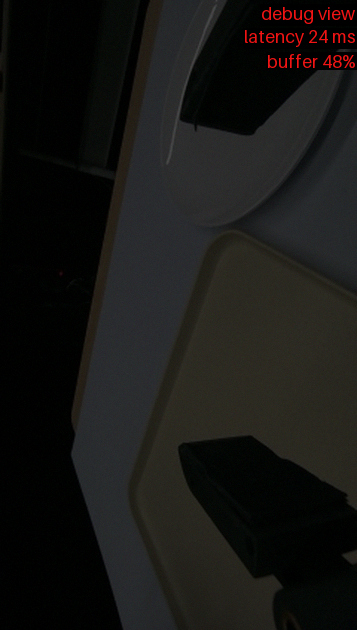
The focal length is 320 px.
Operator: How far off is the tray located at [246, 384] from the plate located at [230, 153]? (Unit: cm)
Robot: 19.1 cm
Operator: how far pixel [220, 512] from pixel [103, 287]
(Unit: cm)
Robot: 54.0 cm
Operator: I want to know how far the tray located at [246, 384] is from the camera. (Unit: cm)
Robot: 26.0 cm
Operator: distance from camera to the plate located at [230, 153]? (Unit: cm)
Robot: 27.0 cm
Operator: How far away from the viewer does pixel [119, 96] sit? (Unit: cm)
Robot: 151.3 cm
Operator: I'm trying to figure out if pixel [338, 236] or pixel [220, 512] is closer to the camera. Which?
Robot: Pixel [220, 512]
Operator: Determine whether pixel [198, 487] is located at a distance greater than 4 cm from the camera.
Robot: Yes
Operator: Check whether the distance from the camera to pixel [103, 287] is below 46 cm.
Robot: No
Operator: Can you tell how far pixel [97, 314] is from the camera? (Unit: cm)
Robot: 60.8 cm
